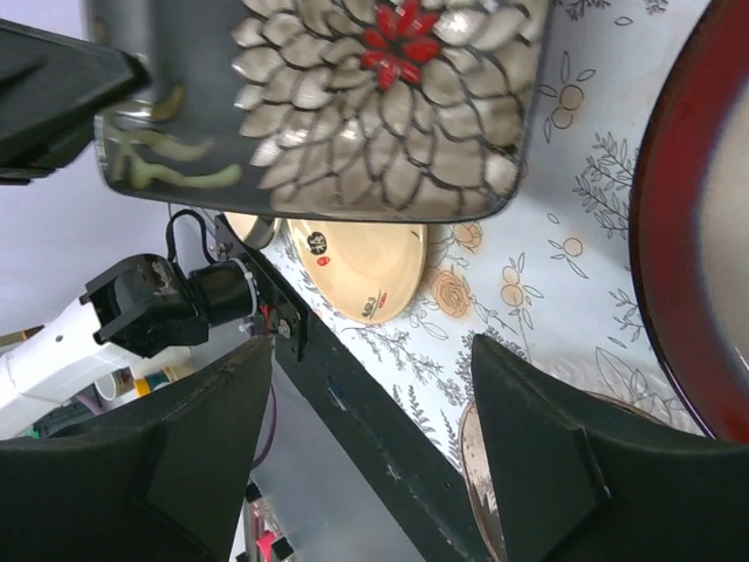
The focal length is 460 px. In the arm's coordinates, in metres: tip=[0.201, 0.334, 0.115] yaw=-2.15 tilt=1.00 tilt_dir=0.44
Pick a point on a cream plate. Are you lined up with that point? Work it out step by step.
Cream plate: pixel (365, 268)
Going straight down, the gripper lands at: (550, 275)
Gap right in the picture ≈ -0.131 m
Gap up in the picture ≈ -0.038 m
Picture right, in the arm's axes = (cos(yaw), sin(yaw)) = (cos(-2.15), sin(-2.15)) = (-0.547, -0.837)
Picture up, in the arm's axes = (-sin(yaw), cos(yaw)) = (0.837, -0.547)
Move = gap right * picture right + gap up * picture up = -0.131 * (-0.547, -0.837) + (-0.038) * (0.837, -0.547) = (0.040, 0.130) m
Target = tip + move = (0.201, 0.334) + (0.040, 0.130) = (0.241, 0.464) m
Length of the move = sqrt(0.040^2 + 0.130^2) = 0.136 m
Lined up (within 0.02 m)? 0.136 >= 0.02, so no
